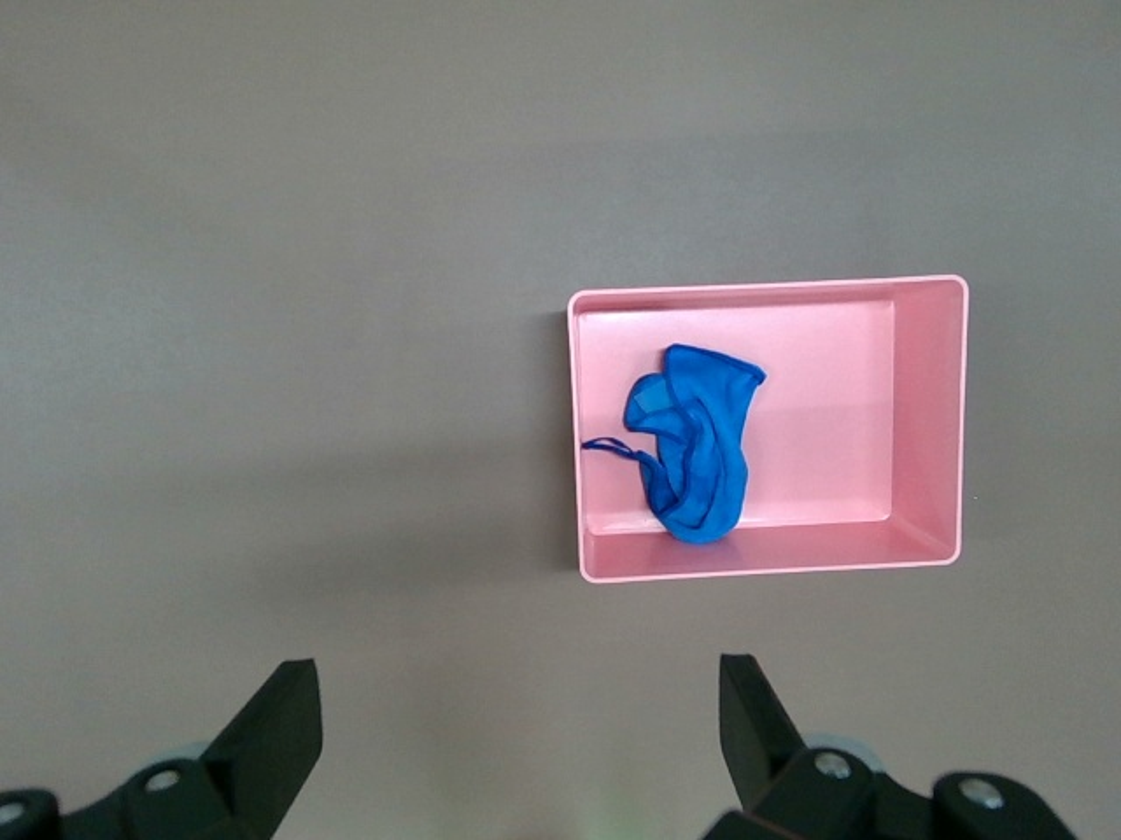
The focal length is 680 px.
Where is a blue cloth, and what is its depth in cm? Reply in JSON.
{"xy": [699, 448], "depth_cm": 62.5}
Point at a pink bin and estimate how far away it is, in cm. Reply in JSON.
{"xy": [771, 291], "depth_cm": 58.0}
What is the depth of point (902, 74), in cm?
60.9
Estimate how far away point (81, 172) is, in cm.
61.5
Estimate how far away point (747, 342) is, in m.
0.643
